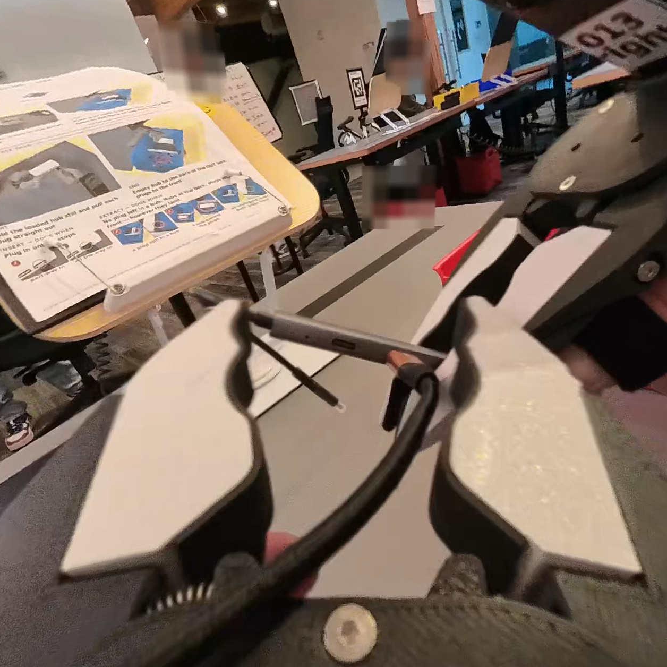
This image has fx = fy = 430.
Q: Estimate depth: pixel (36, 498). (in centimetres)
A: Roughly 7.0 centimetres from the viewpoint.
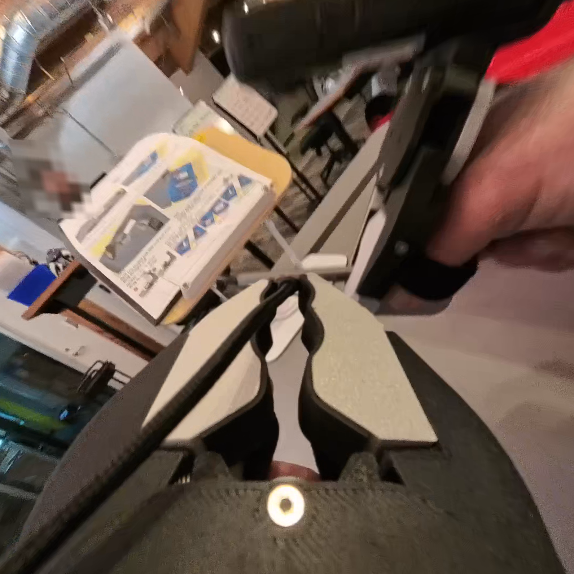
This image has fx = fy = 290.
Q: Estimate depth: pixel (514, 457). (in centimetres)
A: Roughly 17.5 centimetres from the viewpoint.
